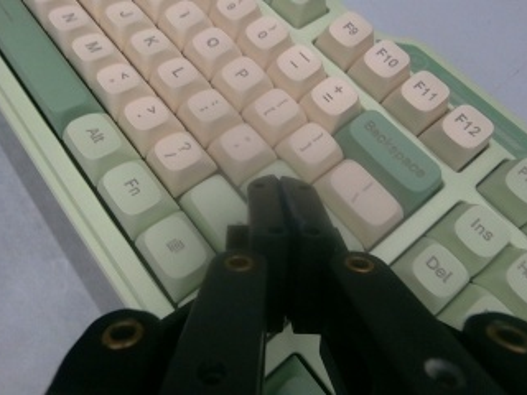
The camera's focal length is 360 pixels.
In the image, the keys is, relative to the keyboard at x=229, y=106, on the right.
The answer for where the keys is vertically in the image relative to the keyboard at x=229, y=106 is down.
